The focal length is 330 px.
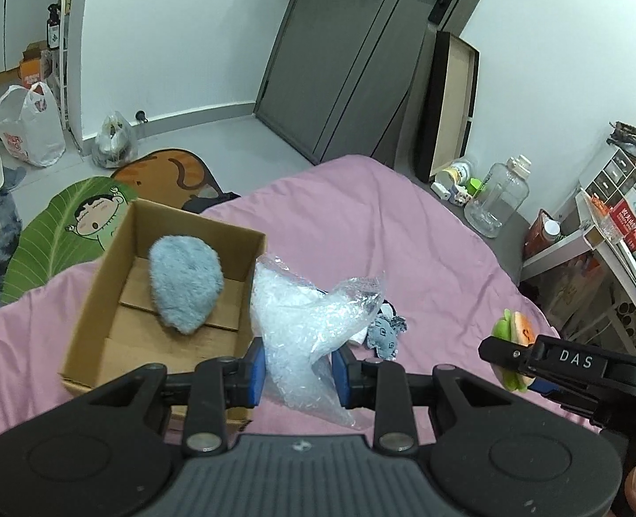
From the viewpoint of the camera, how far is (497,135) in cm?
95.2

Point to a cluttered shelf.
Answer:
(613, 233)

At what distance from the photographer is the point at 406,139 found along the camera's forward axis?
0.78 meters

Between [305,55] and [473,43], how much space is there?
2.474 feet

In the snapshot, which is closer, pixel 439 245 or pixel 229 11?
pixel 439 245

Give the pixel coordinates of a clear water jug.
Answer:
[498, 197]

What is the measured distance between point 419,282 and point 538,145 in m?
0.78

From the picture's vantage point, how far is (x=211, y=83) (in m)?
1.29

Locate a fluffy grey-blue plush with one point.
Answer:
[185, 281]

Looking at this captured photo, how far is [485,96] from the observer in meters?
0.92

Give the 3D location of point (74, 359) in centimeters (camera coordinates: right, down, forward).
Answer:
(-19.7, 8.1, 20.6)

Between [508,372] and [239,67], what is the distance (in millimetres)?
1576

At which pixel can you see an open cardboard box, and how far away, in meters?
(97, 326), 0.257 meters

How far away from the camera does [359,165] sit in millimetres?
671

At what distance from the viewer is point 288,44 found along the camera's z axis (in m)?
1.32

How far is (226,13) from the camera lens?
3.411ft

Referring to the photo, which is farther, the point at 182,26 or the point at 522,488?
the point at 182,26

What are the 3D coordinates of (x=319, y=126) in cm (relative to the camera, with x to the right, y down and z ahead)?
(1.1, -60.1, 142.5)

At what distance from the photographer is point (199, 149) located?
1.30 meters

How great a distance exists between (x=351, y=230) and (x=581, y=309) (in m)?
0.85

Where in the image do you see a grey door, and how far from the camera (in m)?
(348, 60), 1.185 m

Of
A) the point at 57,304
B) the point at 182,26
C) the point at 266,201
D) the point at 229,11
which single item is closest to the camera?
the point at 57,304

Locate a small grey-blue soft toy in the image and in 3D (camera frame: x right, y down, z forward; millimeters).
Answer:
[385,332], at (85, 93, 402)
